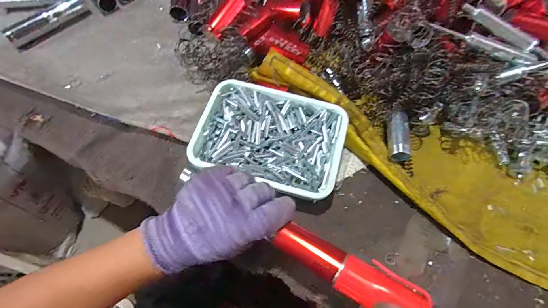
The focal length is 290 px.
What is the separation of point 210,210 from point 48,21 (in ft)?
1.448

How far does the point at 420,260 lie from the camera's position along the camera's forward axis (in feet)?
1.083

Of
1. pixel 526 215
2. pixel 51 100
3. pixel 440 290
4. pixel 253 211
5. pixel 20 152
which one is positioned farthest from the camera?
pixel 20 152

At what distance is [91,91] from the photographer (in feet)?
1.363

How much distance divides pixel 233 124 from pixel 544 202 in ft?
1.304

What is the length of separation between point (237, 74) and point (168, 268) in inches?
10.91

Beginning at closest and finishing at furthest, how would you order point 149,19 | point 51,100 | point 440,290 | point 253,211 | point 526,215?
point 253,211, point 440,290, point 526,215, point 51,100, point 149,19

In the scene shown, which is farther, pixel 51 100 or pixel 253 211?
pixel 51 100

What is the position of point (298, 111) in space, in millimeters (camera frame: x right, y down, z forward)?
(32, -55, 375)

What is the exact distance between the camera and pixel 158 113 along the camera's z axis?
398 millimetres

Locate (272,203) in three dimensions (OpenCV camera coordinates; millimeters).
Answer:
(-1, 45, 261)

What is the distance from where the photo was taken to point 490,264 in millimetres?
327

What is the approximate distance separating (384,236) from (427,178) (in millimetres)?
97

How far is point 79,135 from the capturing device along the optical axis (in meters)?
0.391

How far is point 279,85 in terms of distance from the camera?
1.298 ft

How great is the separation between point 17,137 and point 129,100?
464 mm

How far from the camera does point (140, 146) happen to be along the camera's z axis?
1.241 feet

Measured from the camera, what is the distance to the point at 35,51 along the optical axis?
45.5 cm

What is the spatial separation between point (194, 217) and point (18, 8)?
514 mm

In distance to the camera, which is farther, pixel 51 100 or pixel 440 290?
pixel 51 100

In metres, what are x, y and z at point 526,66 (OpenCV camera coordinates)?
(0.313, -0.109, 0.360)

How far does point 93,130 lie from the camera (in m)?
0.393
